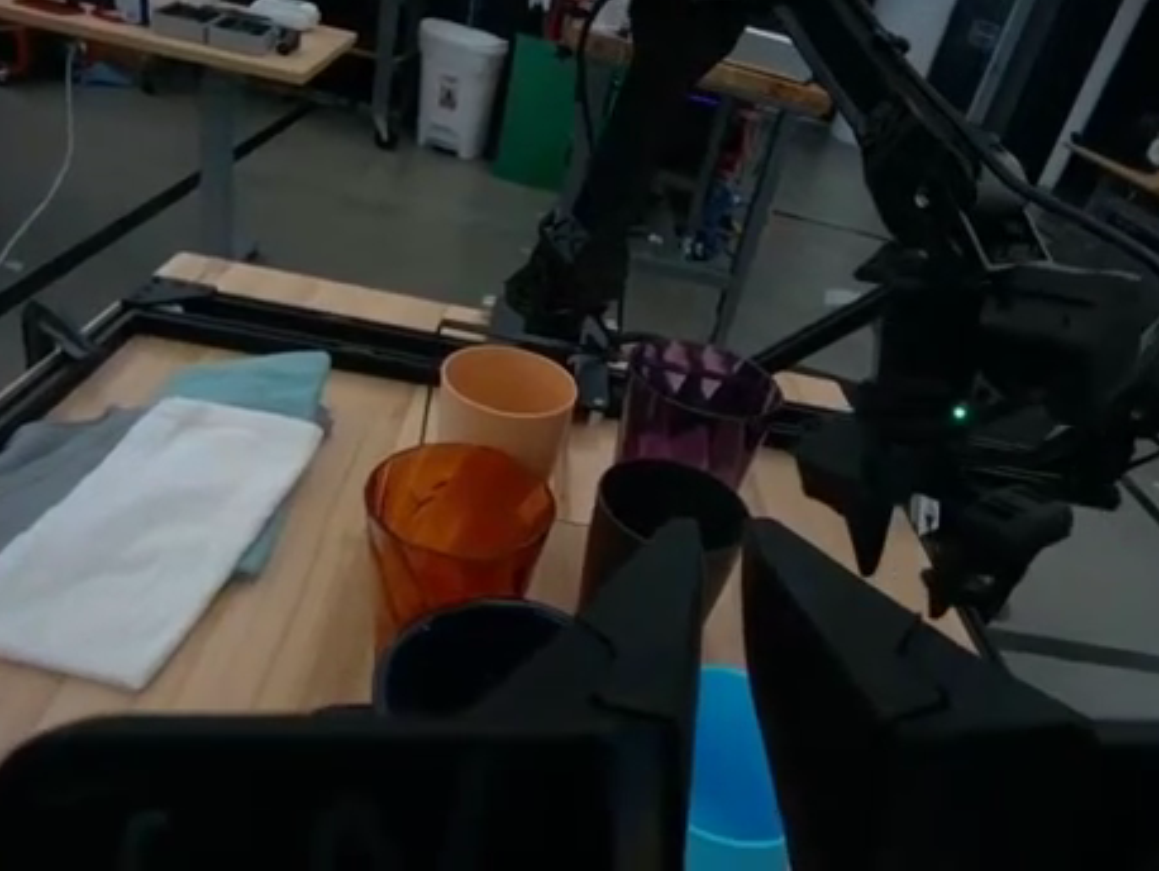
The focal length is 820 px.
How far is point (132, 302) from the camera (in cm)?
72.7
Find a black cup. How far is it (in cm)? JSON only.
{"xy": [659, 492], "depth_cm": 42.9}
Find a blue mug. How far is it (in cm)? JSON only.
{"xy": [719, 791], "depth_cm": 37.4}
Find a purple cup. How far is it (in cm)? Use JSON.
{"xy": [709, 378], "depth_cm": 50.3}
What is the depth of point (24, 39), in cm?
353.1
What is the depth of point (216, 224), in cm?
245.6
